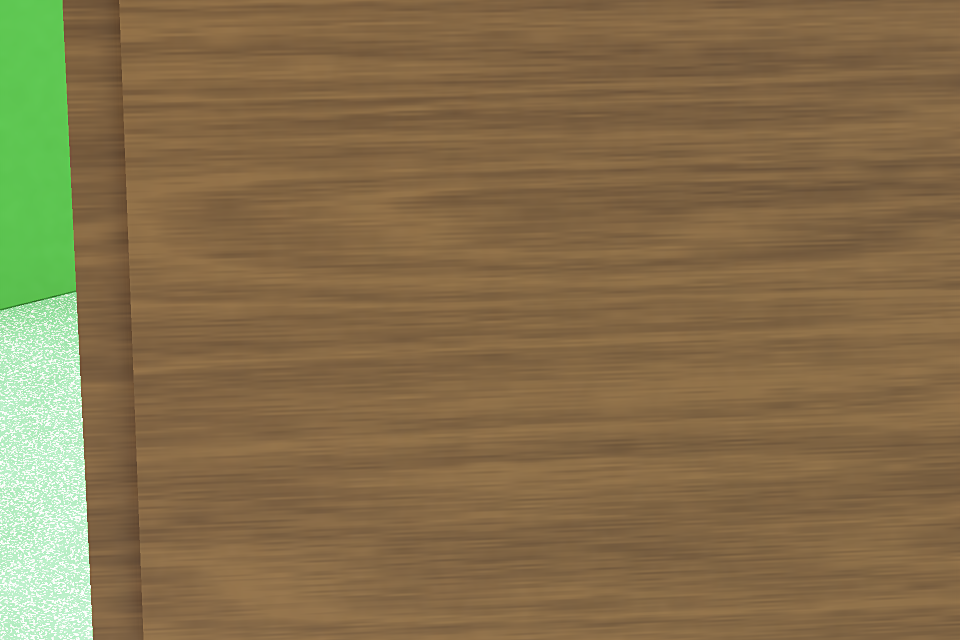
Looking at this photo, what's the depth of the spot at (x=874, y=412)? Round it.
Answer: Approximately 38cm.
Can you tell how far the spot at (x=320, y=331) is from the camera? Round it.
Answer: Approximately 36cm.
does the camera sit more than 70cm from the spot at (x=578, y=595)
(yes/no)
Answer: No.
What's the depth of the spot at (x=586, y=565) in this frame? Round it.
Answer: Approximately 38cm.
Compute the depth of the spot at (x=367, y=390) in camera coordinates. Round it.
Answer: Approximately 37cm.
